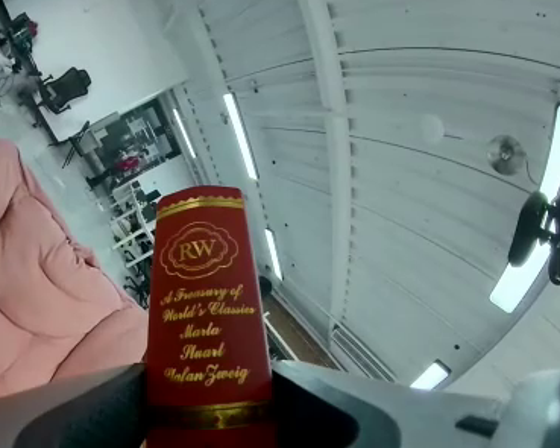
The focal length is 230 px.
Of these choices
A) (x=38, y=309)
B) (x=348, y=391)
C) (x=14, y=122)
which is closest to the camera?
(x=348, y=391)

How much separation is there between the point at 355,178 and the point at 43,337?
2.587 meters

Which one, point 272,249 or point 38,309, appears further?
point 272,249

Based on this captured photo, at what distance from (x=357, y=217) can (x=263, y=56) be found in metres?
2.086

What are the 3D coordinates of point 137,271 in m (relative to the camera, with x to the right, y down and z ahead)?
(-2.571, 0.835, 3.561)

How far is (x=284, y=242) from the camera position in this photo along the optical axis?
4461mm

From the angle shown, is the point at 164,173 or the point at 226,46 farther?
the point at 164,173

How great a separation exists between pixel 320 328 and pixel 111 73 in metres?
6.112

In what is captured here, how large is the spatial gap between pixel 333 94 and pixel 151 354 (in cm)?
220.1

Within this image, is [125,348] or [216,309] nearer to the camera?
[216,309]

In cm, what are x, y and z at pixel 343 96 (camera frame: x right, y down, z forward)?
(58.5, -108.8, 194.7)

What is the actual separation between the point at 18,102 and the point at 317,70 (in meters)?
3.869

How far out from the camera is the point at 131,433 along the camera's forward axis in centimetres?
5.9

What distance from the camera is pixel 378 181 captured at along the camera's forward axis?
2196mm

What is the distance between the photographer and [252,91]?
9.535 feet

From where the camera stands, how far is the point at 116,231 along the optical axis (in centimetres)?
368.2

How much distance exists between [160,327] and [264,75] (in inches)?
121.15

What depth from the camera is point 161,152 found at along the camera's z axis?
440.0 centimetres

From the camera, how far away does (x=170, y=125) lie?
14.134ft

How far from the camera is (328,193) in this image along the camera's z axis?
2858mm

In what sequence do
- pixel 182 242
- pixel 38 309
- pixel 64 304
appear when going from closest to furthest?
pixel 182 242 < pixel 38 309 < pixel 64 304

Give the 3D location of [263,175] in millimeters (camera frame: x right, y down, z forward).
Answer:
(-261, -816, 3877)

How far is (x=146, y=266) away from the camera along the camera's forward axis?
11.891 feet
